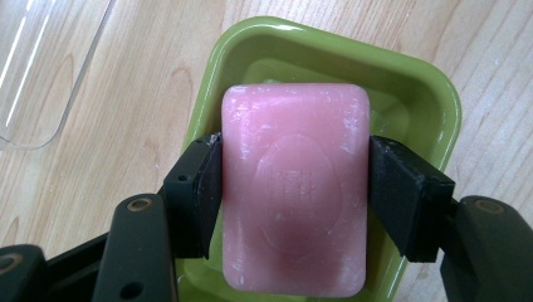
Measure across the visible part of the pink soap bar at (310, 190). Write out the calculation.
Actual size ≈ 4.4 cm
Edge pixels: (223, 190), (366, 190)
Size in the image = 366 - 223 = 143 px
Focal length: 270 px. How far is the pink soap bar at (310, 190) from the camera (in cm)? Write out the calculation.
Depth = focal length × actual size / size in the image = 270 × 4.4 / 143 = 8.3 cm
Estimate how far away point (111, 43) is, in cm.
14.2
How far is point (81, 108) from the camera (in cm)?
14.6
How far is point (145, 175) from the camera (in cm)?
14.3
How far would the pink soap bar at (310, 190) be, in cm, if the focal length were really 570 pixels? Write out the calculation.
Depth = focal length × actual size / size in the image = 570 × 4.4 / 143 = 17.5 cm
